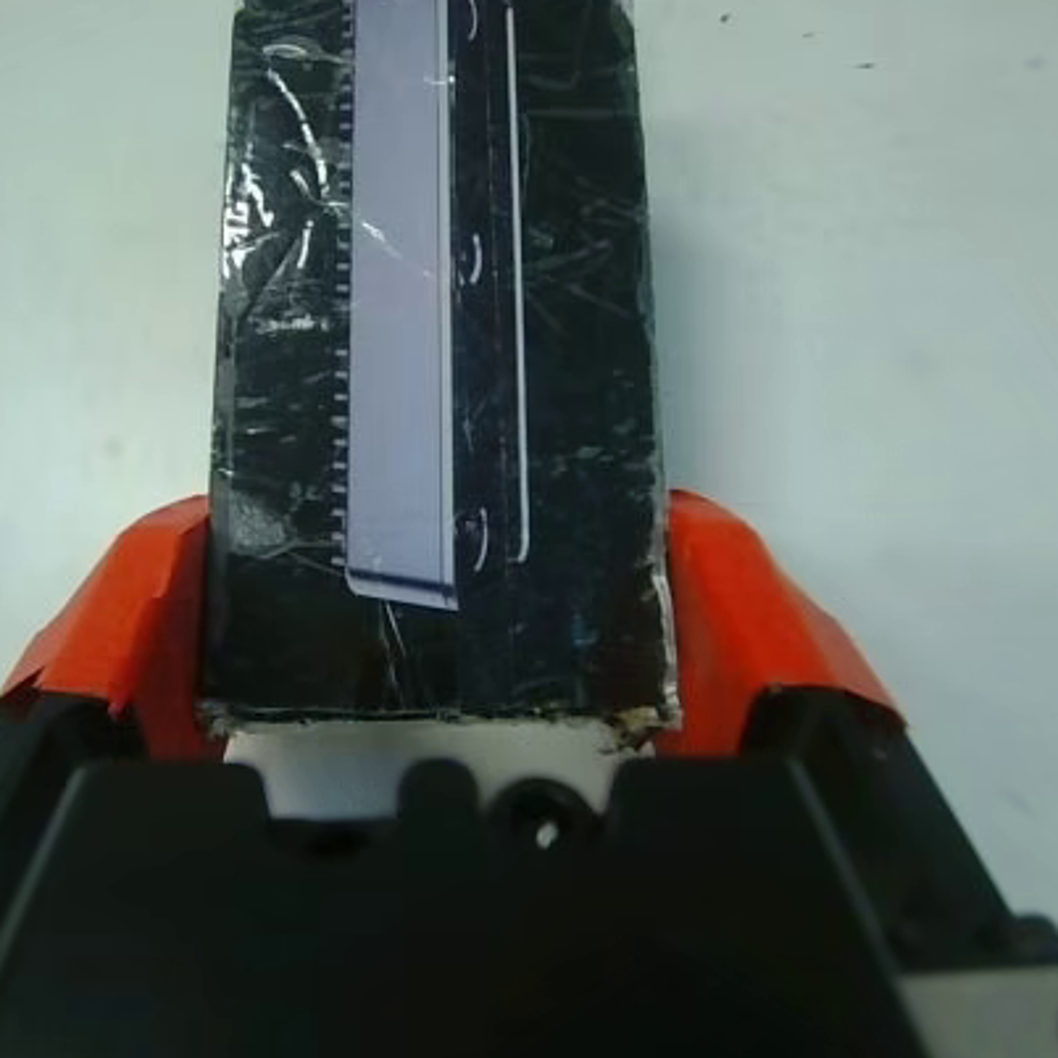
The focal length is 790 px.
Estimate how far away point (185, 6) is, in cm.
19.3
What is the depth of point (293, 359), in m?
0.107
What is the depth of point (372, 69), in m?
0.115
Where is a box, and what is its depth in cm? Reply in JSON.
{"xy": [443, 501], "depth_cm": 10.3}
